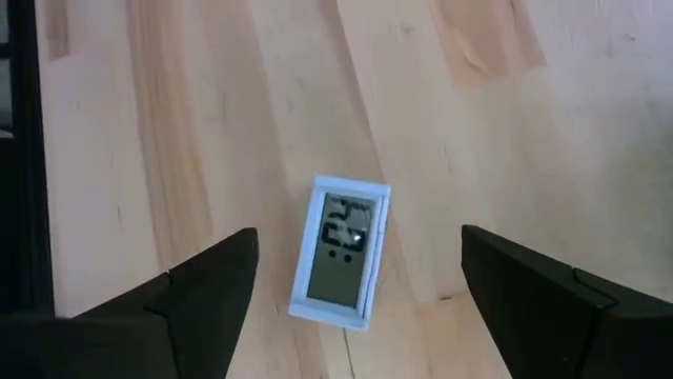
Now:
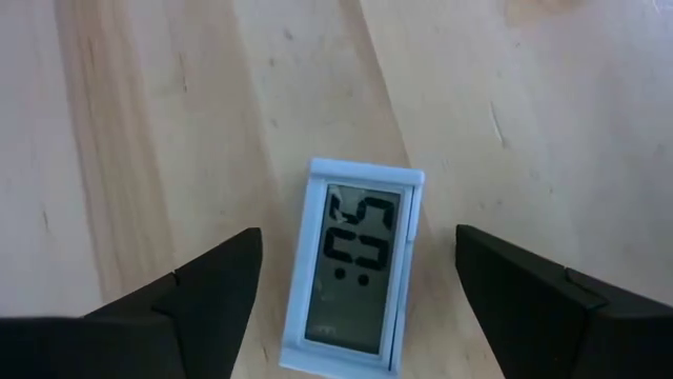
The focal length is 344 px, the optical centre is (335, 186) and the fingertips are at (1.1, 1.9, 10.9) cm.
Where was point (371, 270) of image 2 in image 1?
[353, 251]
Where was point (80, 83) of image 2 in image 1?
[148, 110]
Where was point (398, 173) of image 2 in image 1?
[373, 186]
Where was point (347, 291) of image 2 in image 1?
[336, 265]
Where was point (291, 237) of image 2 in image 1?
[299, 228]
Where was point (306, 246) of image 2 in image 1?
[309, 235]
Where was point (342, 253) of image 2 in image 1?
[334, 240]
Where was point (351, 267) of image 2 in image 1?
[340, 250]
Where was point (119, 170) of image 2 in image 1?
[175, 177]
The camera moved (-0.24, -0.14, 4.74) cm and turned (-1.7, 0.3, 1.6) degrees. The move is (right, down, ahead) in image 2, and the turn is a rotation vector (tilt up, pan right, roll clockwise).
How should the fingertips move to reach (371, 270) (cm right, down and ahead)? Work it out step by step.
In image 1: (353, 251)
Lens distortion: small
Without the rotation = (353, 251) rotated by (1.7, -0.3, -1.6) degrees = (353, 240)
Shift in y = 240 − 270 = -30 px
Pixels from centre = 240 − 186 = 54 px
Depth = (focal length × move down − pixels from centre × move ahead) / shift = (344 × (-0.14) − 54 × 4.74) / (-30) = (-48.16 − 255.96) / (-30) = -304.12 / (-30) = 10.1 cm
Right of the camera = (x − centre x) × depth / focal length = (371 − 335) × 10.1 / 344 = 1.1 cm
Down from the camera = (y − centre y) × depth / focal length = (270 − 186) × 10.1 / 344 = 2.5 cm
From the fingertips = (right, down, depth) − fingertips = (1.1, 2.5, 10.1) − (1.1, 1.9, 10.9) = (0.0, 0.6, -0.8) cm
Would the fingertips close on that exact spot? yes
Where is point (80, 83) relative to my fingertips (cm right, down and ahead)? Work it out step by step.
In image 1: (148, 110)
Lens distortion: small
Without the rotation = (148, 110) rotated by (1.7, -0.3, -1.6) degrees = (142, 104)
Shift in x = 142 − 80 = 62 px
Pixels from centre = 142 − 335 = -193 px
Depth = (focal length × move right − pixels from centre × move ahead) / shift = (344 × (-0.24) − (-193) × 4.74) / 62 = (-82.56 − (-914.82)) / 62 = 832.26 / 62 = 13.4 cm
Right of the camera ≈ -10.1 cm
Down from the camera ≈ -4.0 cm
From the fingertips = (right, down, depth) − fingertips = (-10.1, -4.0, 13.4) − (1.1, 1.9, 10.9) = (-11.2, -5.9, 2.5) cm
Would the fingertips close on that exact spot? no
